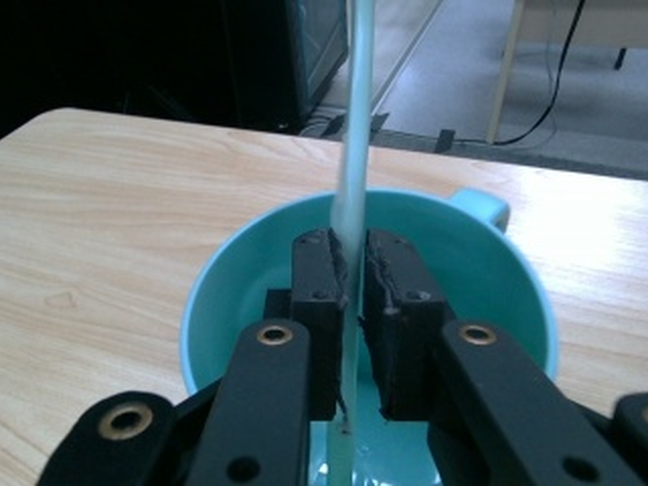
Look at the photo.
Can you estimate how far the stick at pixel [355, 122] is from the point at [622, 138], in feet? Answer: 5.3 feet.
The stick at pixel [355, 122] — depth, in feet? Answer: 0.3 feet.
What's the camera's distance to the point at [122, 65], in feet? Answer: 3.9 feet.
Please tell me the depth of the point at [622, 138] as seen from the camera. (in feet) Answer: 4.6 feet.
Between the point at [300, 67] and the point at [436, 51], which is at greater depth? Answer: The point at [436, 51].
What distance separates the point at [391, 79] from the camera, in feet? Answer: 6.0 feet.
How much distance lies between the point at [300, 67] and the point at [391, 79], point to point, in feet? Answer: 1.9 feet.
